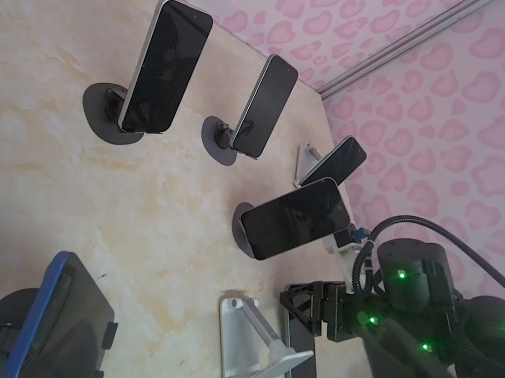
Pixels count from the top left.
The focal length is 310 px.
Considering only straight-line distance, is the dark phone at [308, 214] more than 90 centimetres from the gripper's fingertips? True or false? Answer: false
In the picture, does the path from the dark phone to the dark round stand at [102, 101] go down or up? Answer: up
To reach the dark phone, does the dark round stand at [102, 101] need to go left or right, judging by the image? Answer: right
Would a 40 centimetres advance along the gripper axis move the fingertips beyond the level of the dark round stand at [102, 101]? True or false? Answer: true
